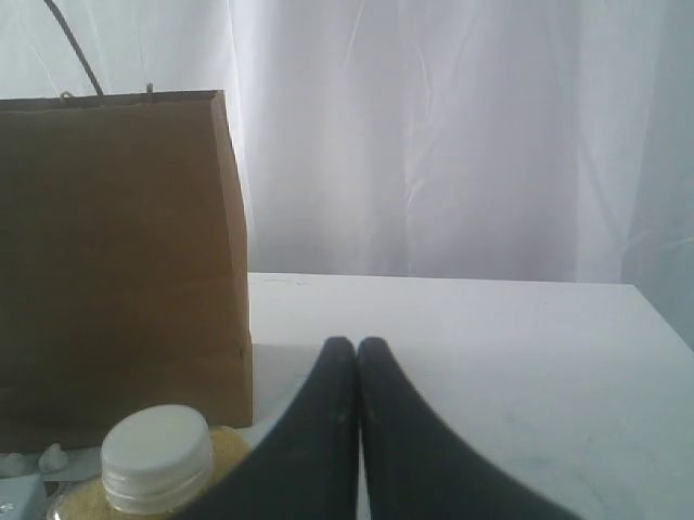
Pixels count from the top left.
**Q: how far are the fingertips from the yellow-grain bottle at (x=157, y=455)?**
11.6 centimeters

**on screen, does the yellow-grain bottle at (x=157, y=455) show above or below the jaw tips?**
below

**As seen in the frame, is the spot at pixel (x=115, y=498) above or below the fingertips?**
below

